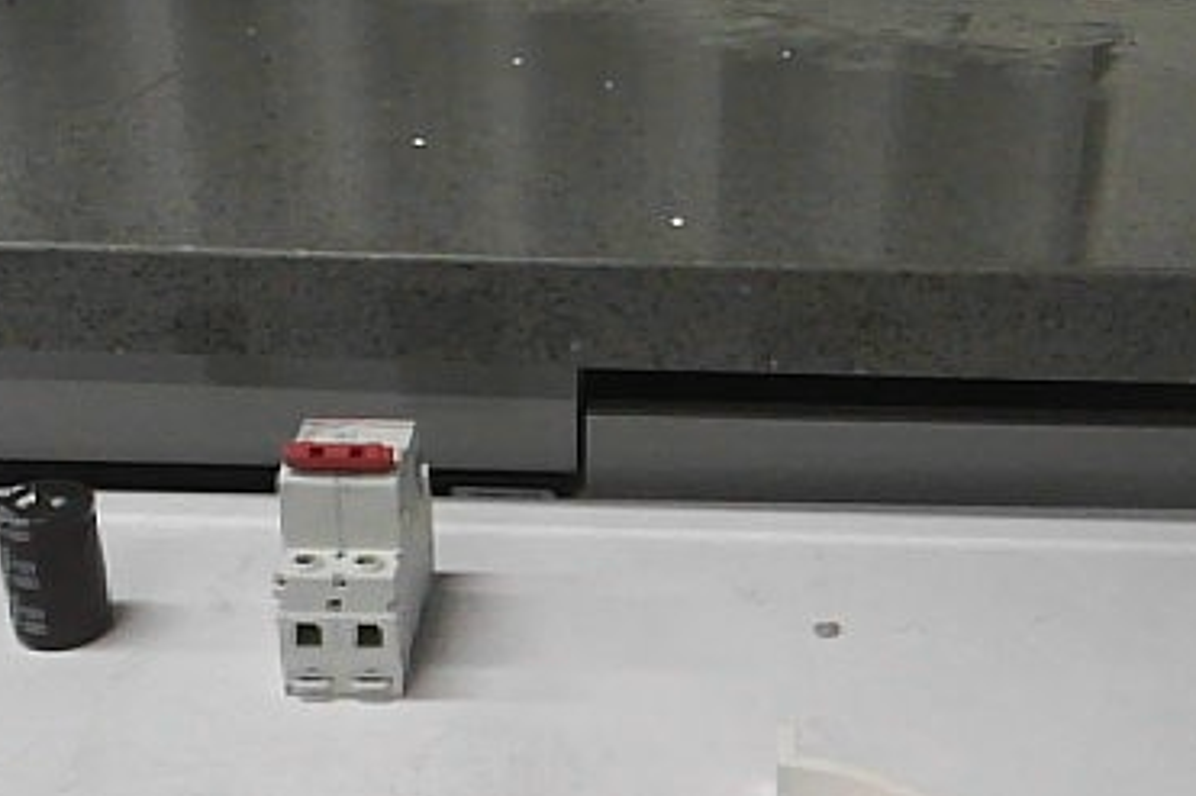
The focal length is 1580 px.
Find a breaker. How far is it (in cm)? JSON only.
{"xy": [352, 478], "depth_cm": 45.6}
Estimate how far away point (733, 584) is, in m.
0.537
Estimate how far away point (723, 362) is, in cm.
54.3
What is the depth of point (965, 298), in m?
0.530
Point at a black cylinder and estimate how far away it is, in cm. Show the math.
Pixel: (46, 526)
Edges: (37, 481), (65, 646)
Span in the image = sqrt((65 - 37)^2 + (646 - 481)^2) = 167 px
Real span: about 5.2 cm
Distance from the camera = focal length * real span / span in the image = 1580 * 5.2 / 167 = 49.2 cm
